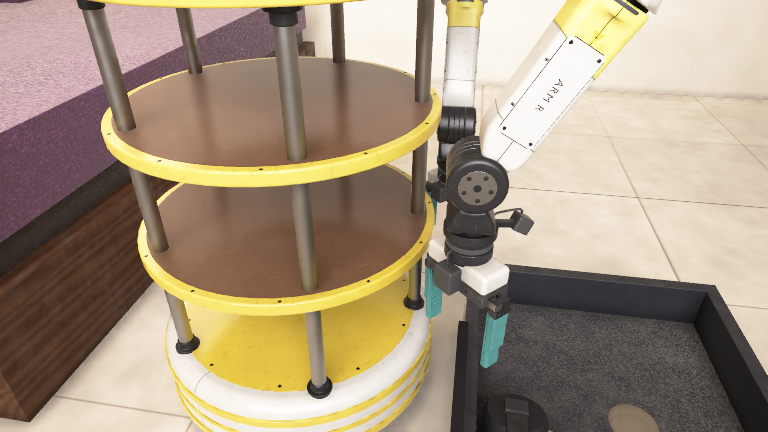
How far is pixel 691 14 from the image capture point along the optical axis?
2.74 m

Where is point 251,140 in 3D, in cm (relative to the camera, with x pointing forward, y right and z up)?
(75.5, -19.6, 11.1)

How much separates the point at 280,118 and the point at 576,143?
1.90 metres

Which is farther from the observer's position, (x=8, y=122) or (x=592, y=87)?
(x=592, y=87)

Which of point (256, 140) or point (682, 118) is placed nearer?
point (256, 140)

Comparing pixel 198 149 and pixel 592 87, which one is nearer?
pixel 198 149

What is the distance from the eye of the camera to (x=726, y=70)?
2.85 m

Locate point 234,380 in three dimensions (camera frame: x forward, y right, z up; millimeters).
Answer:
(968, -283, -311)

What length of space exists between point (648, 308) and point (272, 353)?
0.87 meters

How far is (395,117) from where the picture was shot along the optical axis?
83.4 centimetres

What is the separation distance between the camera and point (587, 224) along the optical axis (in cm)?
179.7

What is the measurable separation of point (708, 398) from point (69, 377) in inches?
55.95

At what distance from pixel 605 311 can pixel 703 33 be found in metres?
2.31

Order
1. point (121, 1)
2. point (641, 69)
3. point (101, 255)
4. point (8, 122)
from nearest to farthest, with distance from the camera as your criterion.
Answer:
1. point (121, 1)
2. point (8, 122)
3. point (101, 255)
4. point (641, 69)

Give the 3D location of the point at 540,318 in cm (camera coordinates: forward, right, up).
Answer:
(122.2, 37.4, -24.5)

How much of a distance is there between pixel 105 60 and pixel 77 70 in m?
0.81

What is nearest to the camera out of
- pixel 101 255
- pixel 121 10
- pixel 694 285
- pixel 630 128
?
pixel 694 285

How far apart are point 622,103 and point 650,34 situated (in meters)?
0.40

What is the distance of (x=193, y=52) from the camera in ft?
3.34

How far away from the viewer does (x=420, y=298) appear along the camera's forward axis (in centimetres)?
113.7

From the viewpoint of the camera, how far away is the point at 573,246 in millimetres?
1684

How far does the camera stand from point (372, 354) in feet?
3.35

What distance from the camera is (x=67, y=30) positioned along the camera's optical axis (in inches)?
71.54
